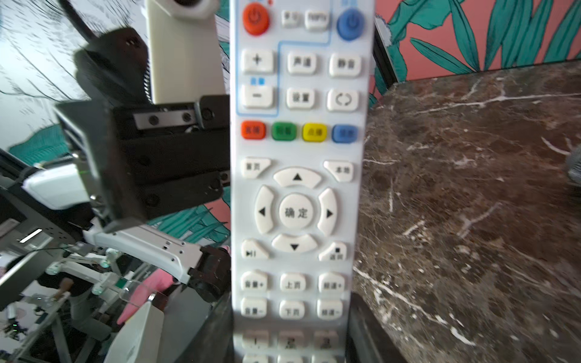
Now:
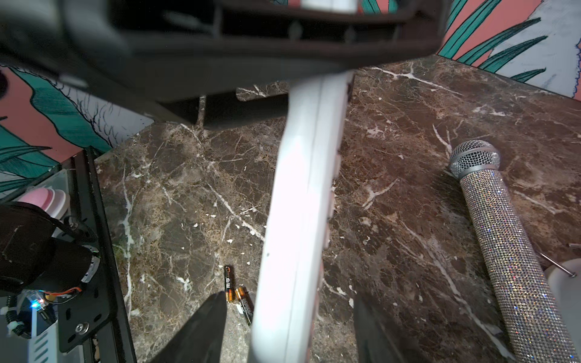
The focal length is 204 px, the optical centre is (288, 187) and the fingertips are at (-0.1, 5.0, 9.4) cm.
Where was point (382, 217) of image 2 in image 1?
[483, 244]
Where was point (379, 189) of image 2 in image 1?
[476, 216]
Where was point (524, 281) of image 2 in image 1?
out of view
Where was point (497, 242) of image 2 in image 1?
out of view
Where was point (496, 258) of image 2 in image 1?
out of view
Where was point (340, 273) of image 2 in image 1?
[438, 301]
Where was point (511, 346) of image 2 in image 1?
out of view
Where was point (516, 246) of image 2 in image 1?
out of view
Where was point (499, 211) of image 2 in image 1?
out of view
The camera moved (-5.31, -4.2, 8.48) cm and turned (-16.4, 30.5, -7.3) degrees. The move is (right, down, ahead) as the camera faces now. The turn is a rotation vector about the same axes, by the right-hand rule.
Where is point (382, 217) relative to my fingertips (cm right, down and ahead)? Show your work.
Match in image 1: (483, 244)
Lens distortion: small
With the camera's turn undone = (483, 244) rotated by (16.4, -30.5, 7.3) degrees = (330, 188)
Shift in x = 330 - 382 = -52 px
Pixels from centre = 330 - 288 = 42 px
Depth = (focal length · move right - pixels from centre · move ahead) / shift = (204 · (-5.31) - 42 · 8.48) / (-52) = (-1083.24 - 356.16) / (-52) = -1439.4 / (-52) = 27.7 cm
Right of the camera ≈ 12.9 cm
Down from the camera ≈ 3.8 cm
Offset = (right, down, depth) - fingertips = (12.9, 3.8, 27.7) - (-0.1, 5.0, 9.4) = (13.0, -1.2, 18.3) cm
Between the fingers? no
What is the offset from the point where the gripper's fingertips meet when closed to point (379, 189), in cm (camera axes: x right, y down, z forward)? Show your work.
Match in image 1: (476, 216)
Lens distortion: small
With the camera's turn undone = (476, 216) rotated by (16.4, -30.5, 7.3) degrees = (331, 168)
Shift in x = 331 - 379 = -48 px
Pixels from centre = 331 - 288 = 43 px
Depth = (focal length · move right - pixels from centre · move ahead) / shift = (204 · (-5.31) - 43 · 8.48) / (-48) = (-1083.24 - 364.64) / (-48) = -1447.88 / (-48) = 30.2 cm
Right of the camera ≈ 13.6 cm
Down from the camera ≈ 0.2 cm
Offset = (right, down, depth) - fingertips = (13.6, 0.2, 30.2) - (-0.1, 5.0, 9.4) = (13.7, -4.8, 20.8) cm
Between the fingers? no
